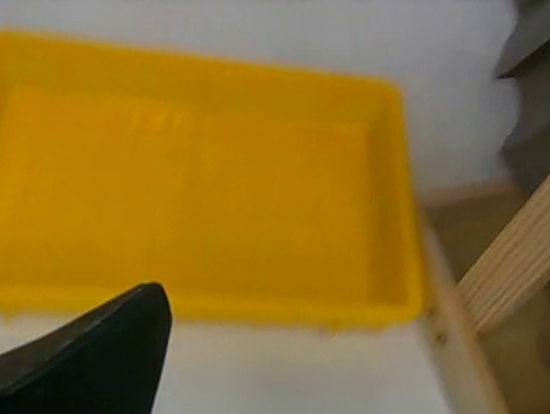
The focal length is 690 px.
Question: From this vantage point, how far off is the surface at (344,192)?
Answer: 64.9 cm.

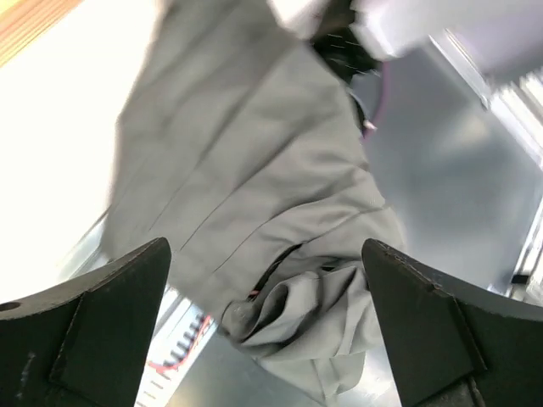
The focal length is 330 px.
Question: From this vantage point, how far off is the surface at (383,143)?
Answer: 48.9 cm.

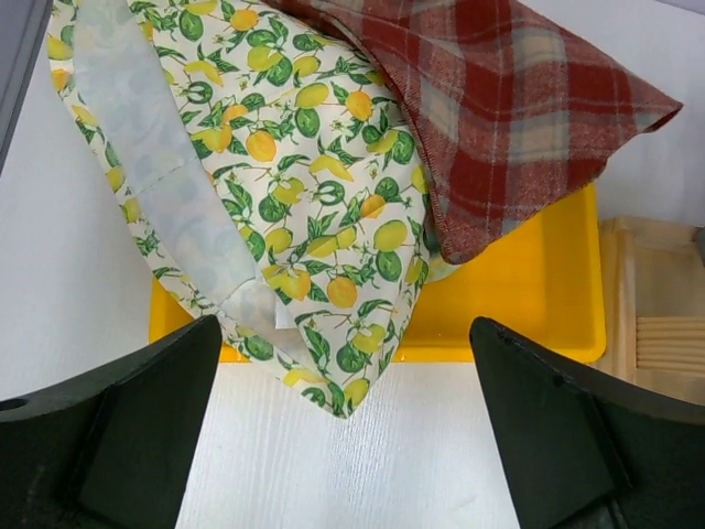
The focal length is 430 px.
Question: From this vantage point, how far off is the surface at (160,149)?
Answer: 31.6 cm.

